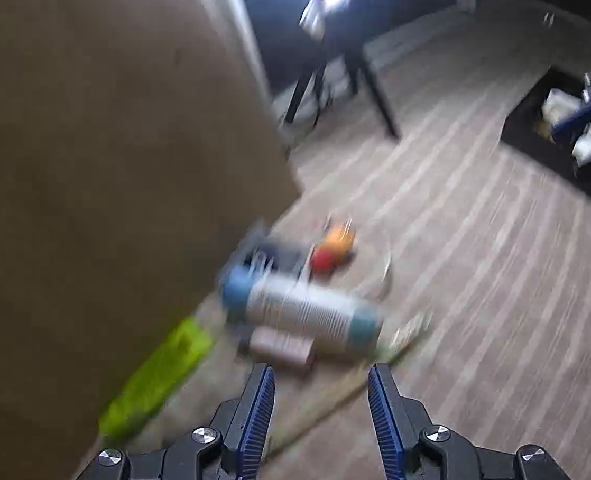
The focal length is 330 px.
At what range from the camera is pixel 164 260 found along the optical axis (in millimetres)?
284

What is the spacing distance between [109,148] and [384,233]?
0.27 m

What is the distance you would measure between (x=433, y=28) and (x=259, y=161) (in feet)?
2.31

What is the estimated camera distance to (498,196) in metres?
0.31

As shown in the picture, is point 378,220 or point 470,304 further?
point 378,220

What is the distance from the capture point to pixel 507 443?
177 millimetres

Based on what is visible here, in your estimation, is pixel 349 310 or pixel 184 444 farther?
pixel 349 310

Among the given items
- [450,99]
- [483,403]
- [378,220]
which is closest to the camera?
[483,403]

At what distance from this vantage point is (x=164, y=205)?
10.61 inches

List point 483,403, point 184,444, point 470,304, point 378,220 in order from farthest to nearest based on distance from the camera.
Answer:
point 378,220 → point 470,304 → point 483,403 → point 184,444

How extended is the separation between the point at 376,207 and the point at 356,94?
25.0 centimetres

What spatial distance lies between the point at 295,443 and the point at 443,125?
1.400 feet

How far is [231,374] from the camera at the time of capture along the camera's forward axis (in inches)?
10.52

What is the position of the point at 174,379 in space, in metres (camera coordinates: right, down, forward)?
(-0.117, 0.127, 0.272)

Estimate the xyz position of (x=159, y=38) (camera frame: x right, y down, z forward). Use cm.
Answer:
(-12.2, -18.1, 23.0)

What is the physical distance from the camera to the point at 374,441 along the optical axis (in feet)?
0.69

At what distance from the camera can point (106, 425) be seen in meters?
0.26

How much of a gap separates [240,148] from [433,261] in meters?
0.21

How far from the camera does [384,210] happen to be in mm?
335

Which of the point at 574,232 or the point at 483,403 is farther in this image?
the point at 574,232

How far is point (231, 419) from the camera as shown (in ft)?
0.26

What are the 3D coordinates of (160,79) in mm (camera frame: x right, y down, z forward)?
(-117, -141, 239)

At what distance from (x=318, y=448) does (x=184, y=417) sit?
0.12m
